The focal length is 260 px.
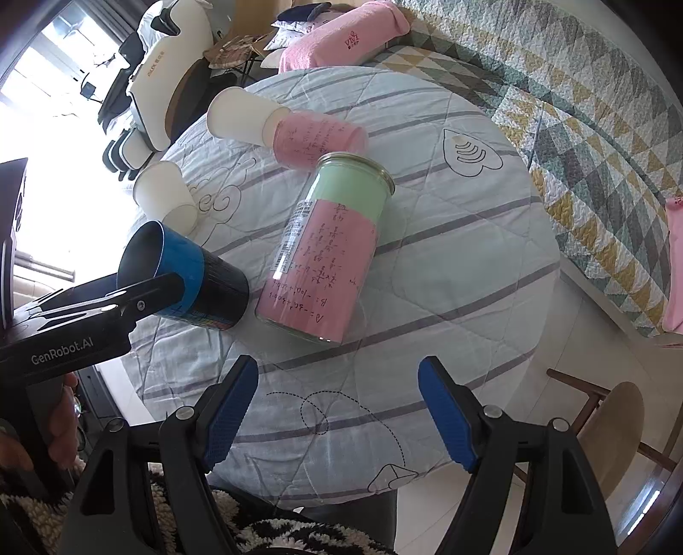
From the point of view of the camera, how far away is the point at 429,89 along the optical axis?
0.795 ft

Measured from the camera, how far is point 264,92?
30.0cm

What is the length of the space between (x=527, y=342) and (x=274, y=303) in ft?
0.68

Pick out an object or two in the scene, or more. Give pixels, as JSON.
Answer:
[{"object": "wooden stool", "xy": [615, 427]}]

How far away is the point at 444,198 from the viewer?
213mm

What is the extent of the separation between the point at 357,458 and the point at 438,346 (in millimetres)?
115

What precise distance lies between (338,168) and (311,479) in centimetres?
25.7

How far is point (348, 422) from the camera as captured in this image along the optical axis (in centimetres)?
19.7

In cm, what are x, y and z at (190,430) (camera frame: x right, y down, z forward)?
(-4.8, 4.5, 6.8)

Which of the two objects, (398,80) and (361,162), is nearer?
(361,162)

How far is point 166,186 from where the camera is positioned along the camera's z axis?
0.770ft

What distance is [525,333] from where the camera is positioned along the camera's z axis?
17.9cm

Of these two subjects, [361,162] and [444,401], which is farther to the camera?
[361,162]

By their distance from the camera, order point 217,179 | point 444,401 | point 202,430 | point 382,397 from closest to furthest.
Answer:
point 202,430
point 444,401
point 382,397
point 217,179

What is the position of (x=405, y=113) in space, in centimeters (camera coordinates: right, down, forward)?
(7.8, -20.3, 24.1)

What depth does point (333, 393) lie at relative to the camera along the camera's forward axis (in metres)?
0.20

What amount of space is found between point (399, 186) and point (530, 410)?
97.9 centimetres

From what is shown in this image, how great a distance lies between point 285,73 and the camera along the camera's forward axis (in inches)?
12.04
